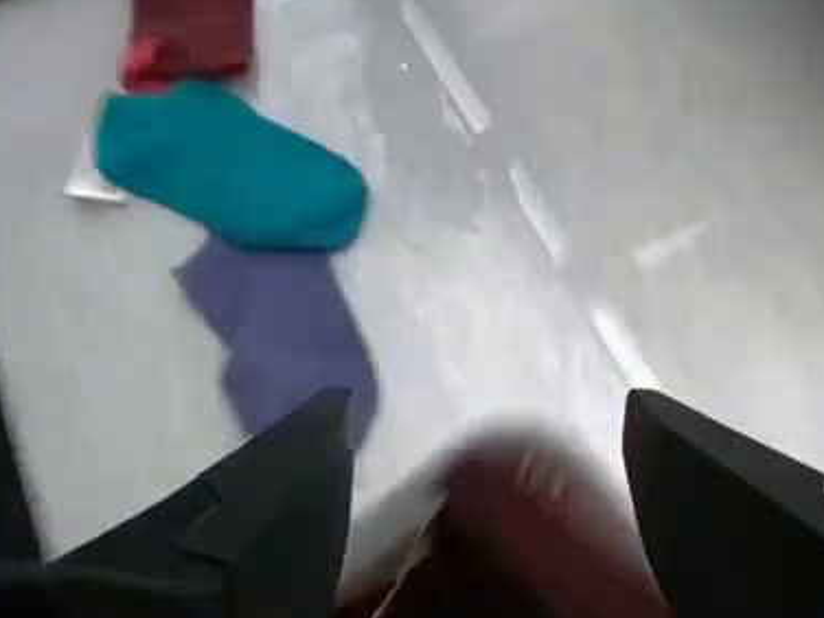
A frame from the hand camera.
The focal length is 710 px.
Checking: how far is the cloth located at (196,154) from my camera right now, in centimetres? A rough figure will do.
42 centimetres.
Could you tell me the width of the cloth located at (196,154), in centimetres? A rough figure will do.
roughly 7 centimetres
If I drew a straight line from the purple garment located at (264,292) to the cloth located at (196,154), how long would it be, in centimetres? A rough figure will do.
Straight line: 10 centimetres.
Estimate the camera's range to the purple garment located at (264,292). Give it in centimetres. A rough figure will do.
The purple garment located at (264,292) sits about 40 centimetres away.
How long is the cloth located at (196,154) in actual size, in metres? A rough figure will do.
I'd guess 0.17 metres.
